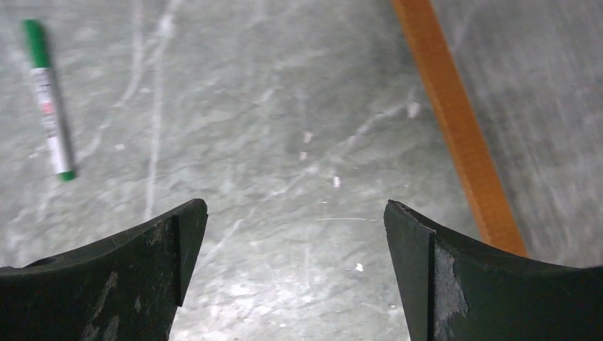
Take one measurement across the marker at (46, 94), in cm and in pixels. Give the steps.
True span ~ 14.2 cm
Edge pixels: (30, 19), (65, 180)
Apparent span = sqrt((65 - 30)**2 + (180 - 19)**2) = 165 px
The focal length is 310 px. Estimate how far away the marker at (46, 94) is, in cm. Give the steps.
Depth = focal length * true span / apparent span = 310 * 14.2 / 165 = 26.7 cm
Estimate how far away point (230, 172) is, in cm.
24.7
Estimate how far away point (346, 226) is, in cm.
23.2
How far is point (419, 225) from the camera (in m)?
0.10
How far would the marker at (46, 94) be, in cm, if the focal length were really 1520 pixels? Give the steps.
Depth = focal length * true span / apparent span = 1520 * 14.2 / 165 = 130.8 cm
